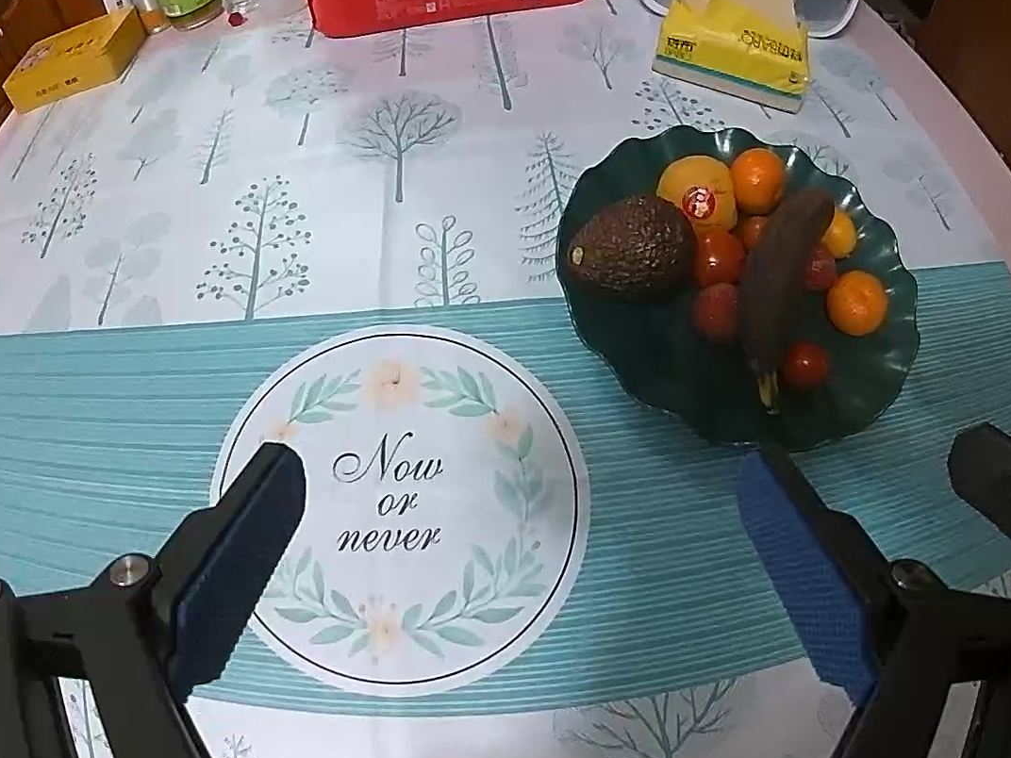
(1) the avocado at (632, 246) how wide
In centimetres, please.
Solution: Something like 6.8 cm.
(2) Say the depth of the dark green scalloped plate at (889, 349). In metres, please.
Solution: 0.298 m.
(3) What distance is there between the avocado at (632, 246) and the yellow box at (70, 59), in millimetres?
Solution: Just about 634 mm.
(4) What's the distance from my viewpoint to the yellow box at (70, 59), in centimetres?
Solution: Somewhere near 47.1 cm.
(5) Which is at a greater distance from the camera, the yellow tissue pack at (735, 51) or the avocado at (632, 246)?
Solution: The farther one is the yellow tissue pack.
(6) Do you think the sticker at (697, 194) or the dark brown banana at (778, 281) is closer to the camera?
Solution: Should be the dark brown banana.
